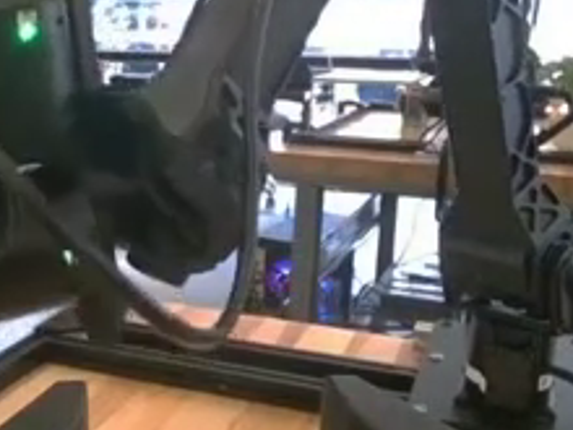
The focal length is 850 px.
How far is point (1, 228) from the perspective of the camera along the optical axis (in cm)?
29.5

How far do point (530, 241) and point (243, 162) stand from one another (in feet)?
0.895

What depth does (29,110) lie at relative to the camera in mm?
289

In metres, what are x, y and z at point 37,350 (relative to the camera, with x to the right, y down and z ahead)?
(-0.208, 0.113, 0.679)

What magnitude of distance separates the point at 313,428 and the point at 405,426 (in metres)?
0.540

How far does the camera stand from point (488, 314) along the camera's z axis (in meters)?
0.608

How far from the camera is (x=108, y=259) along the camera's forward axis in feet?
1.055

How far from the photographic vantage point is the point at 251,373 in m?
0.666

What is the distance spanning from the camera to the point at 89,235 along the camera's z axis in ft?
1.036

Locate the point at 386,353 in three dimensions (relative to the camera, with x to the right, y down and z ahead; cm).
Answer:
(8.2, 11.9, 74.4)

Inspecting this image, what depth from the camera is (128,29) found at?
4.633 m

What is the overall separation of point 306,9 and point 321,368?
37.0cm

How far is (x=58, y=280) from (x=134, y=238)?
0.132 feet

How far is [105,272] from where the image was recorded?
318mm

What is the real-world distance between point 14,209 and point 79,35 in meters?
0.069

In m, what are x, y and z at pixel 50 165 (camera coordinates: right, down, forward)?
(-0.086, -0.018, 0.300)

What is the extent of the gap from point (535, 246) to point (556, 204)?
3.9cm

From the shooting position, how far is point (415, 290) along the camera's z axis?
2.782 m
